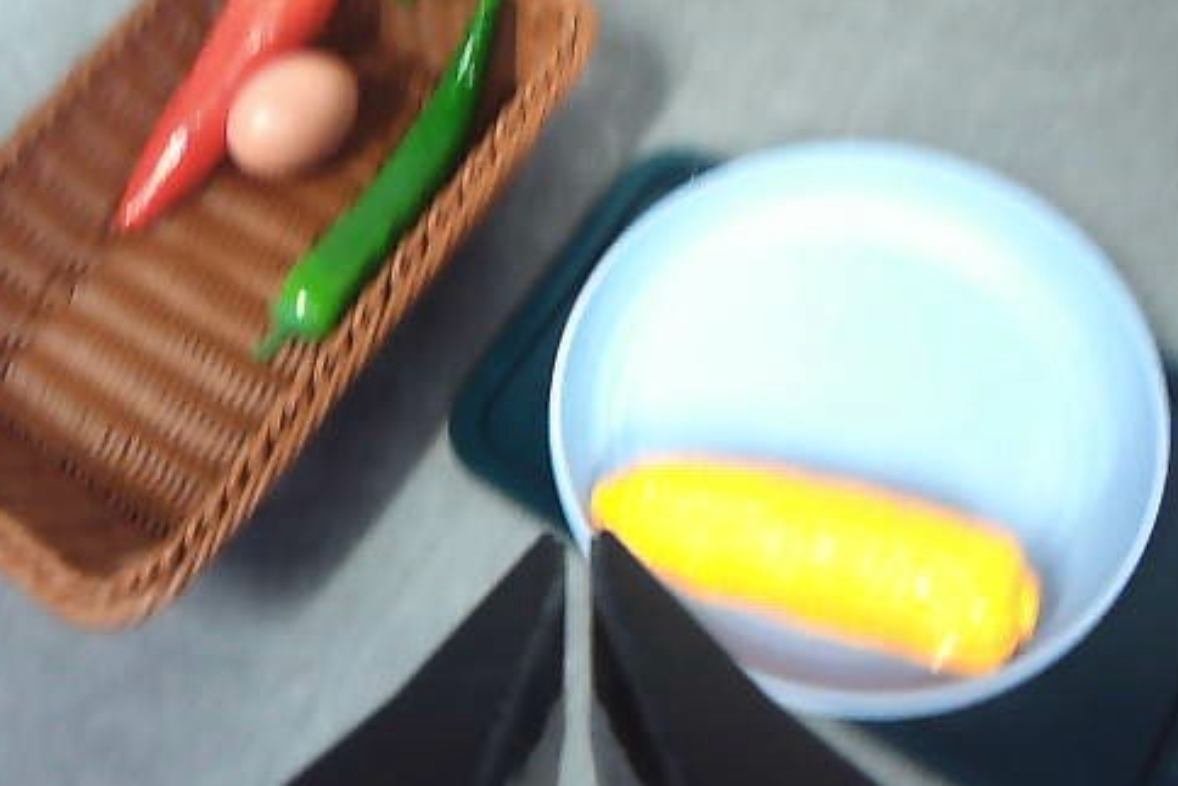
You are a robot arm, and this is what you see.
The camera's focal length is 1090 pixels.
<question>how long is the thing, the corn</question>
<answer>Probably 0.137m.</answer>
<question>Looking at the picture, what's the actual width of the corn?</question>
<answer>The corn: about 0.047m.</answer>
<question>Depth to the black tray, please.</question>
<answer>The black tray sits about 0.332m away.</answer>
<question>Which is more close to camera, the corn or the green chili pepper?</question>
<answer>The corn, I think.</answer>
<question>If I drew a straight line from the green chili pepper at (x=339, y=266) to the black tray at (x=1091, y=755), how long would it be?</question>
<answer>Approximately 0.297m.</answer>
